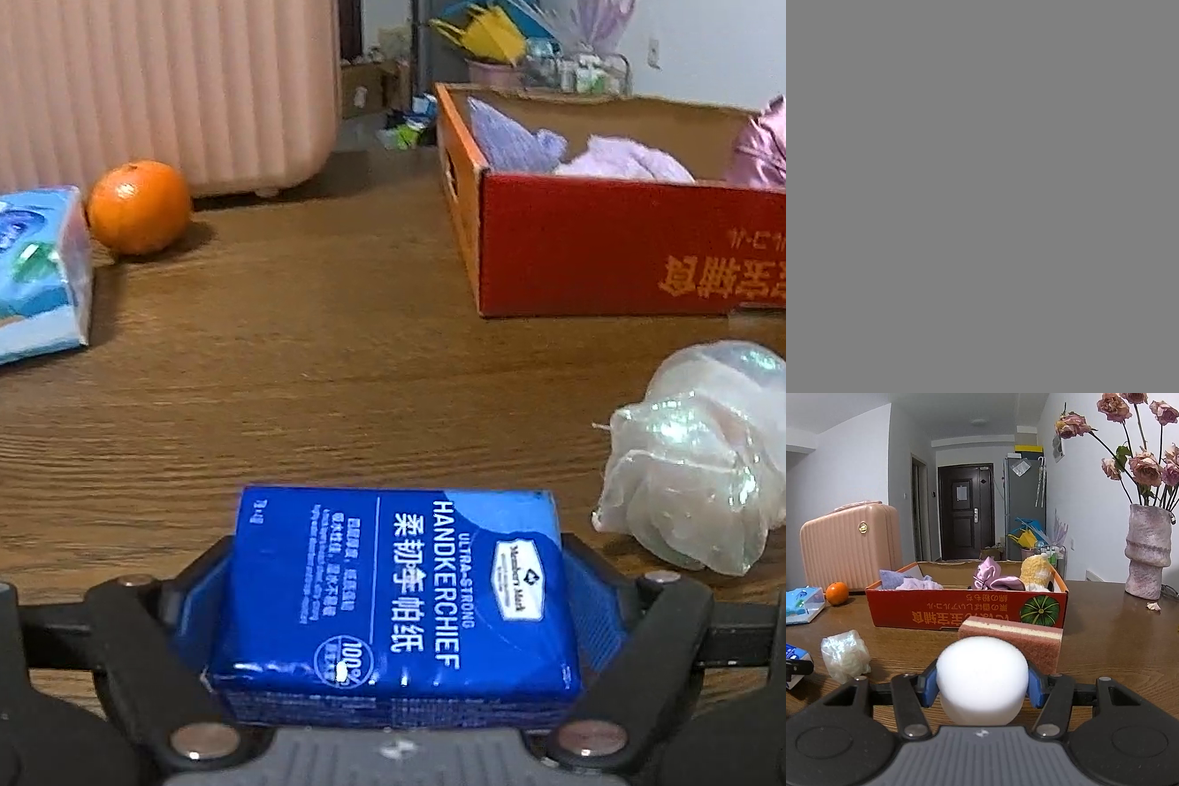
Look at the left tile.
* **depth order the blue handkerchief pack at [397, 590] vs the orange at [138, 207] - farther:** The orange
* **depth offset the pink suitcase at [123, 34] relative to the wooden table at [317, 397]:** 3.8 in
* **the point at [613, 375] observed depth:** 10.5 in
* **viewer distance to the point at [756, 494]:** 5.9 in
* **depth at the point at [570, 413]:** 9.7 in
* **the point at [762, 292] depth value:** 11.6 in
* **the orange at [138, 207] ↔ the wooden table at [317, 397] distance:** 7.3 in
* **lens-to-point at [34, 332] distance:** 10.9 in
